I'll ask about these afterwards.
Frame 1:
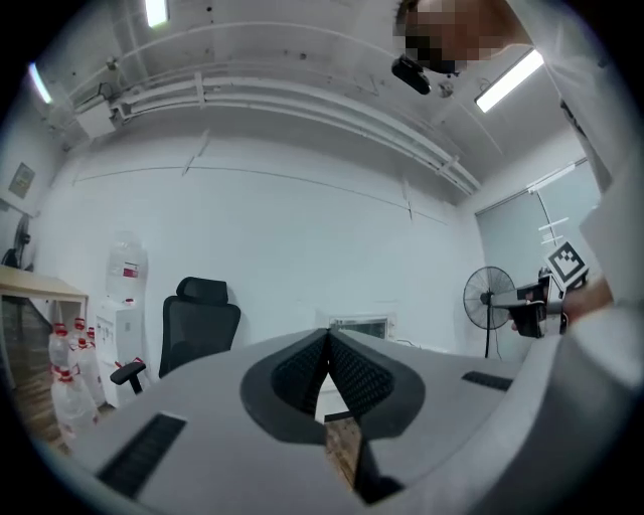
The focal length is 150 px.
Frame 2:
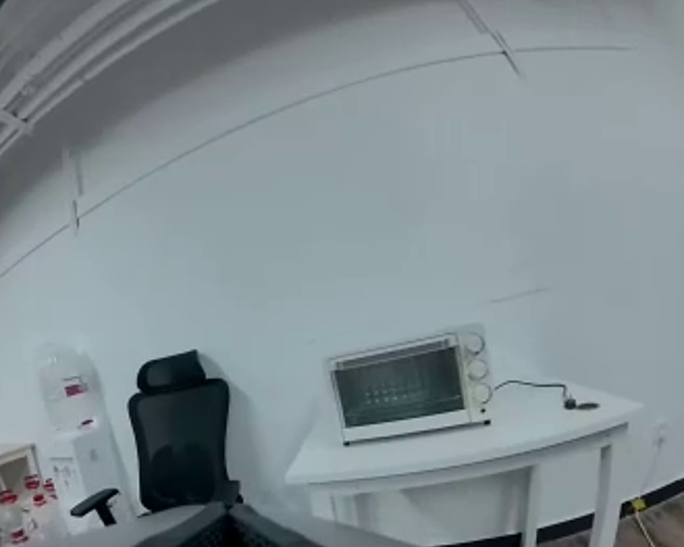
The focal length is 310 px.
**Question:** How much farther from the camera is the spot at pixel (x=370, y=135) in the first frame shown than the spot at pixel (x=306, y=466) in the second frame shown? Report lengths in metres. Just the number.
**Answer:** 0.63

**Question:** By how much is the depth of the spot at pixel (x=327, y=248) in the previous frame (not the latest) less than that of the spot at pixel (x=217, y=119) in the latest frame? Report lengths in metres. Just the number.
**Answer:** 0.23

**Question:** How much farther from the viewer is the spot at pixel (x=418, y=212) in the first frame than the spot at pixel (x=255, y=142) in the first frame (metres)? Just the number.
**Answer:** 0.42

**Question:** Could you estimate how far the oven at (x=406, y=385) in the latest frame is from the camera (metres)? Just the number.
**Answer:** 0.78

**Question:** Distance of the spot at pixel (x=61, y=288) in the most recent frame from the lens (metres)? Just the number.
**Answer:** 1.39

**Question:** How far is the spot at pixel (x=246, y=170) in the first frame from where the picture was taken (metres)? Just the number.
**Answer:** 1.18

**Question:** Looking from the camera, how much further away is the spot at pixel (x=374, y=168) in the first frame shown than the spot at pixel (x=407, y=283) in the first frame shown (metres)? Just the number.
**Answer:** 0.29

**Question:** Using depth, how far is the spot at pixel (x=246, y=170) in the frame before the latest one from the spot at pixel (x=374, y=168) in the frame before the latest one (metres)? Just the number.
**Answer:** 1.45

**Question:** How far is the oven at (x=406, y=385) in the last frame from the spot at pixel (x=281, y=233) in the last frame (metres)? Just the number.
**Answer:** 0.82

